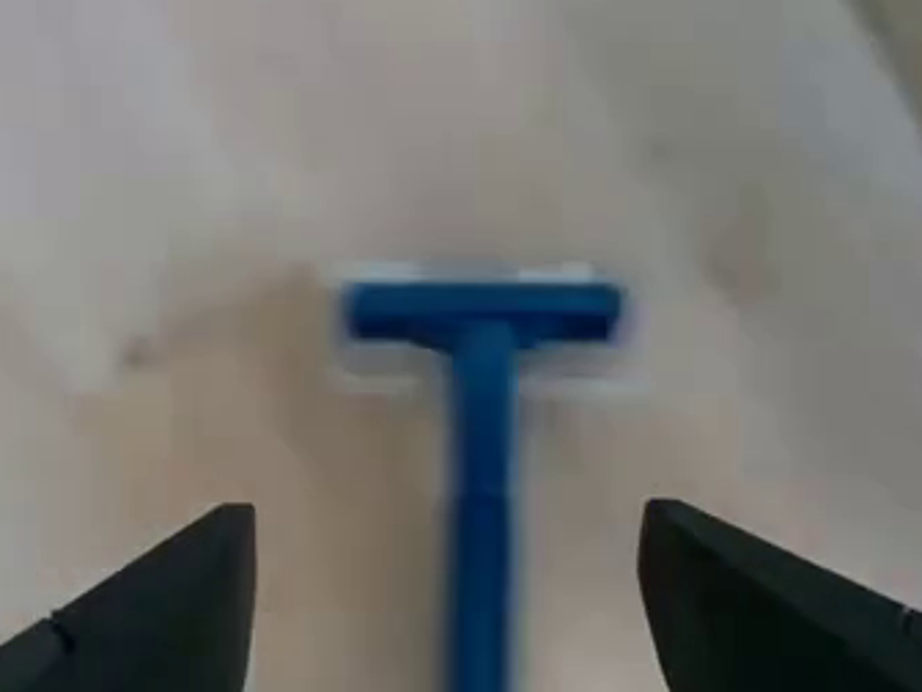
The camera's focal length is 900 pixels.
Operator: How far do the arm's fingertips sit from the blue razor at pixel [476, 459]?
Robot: 2.2 cm
